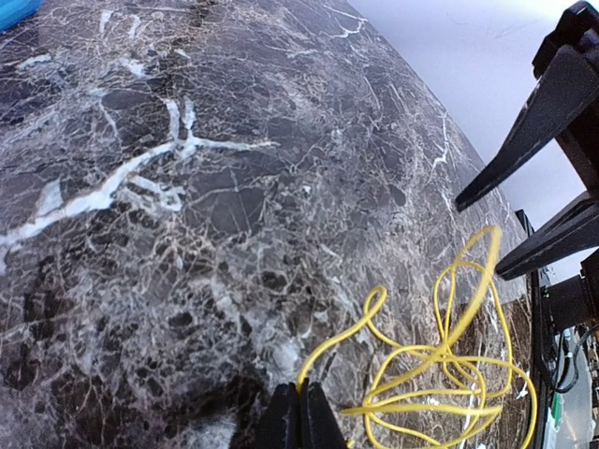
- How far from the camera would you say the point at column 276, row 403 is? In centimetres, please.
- About 7.7 cm.
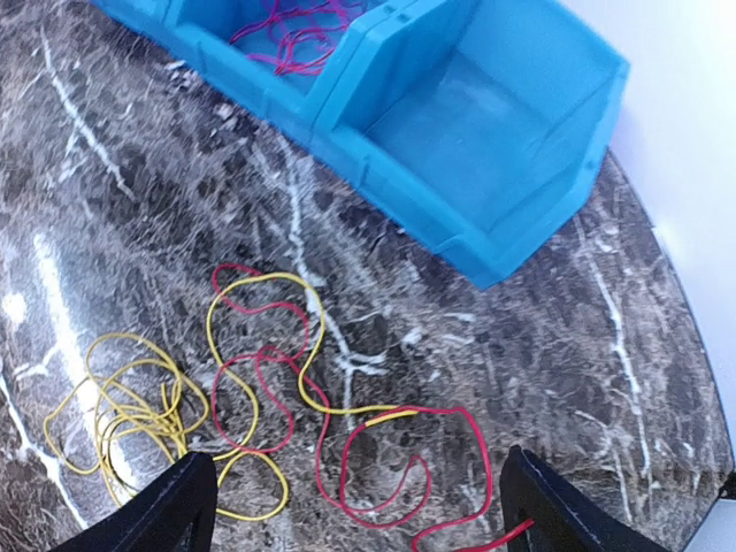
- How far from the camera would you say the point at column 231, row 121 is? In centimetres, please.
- About 28.0 cm.
